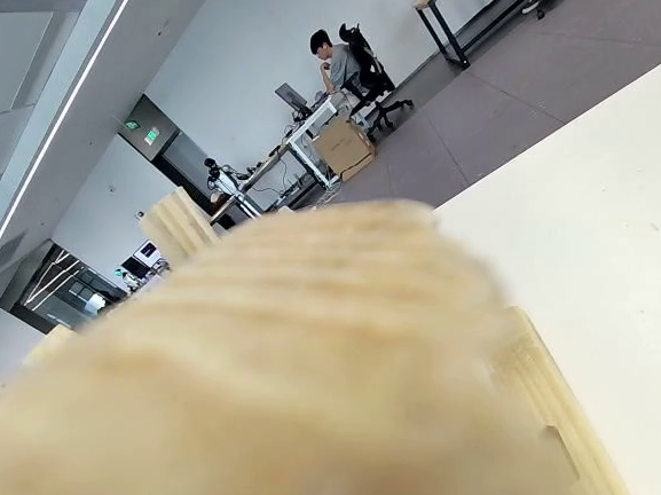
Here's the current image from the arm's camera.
**How much distance separates the camera from point 139,445?**
About 6.8 centimetres.

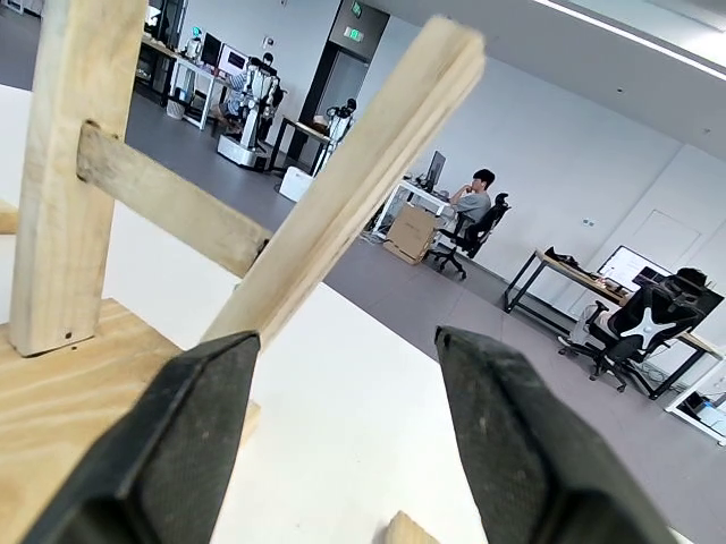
**How much distance separates the camera from point 267,265?**
About 13.0 centimetres.

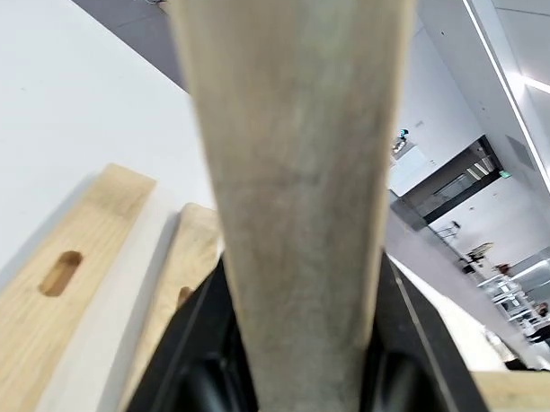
**How much distance separates the camera from point 329,332?**
About 5.3 centimetres.

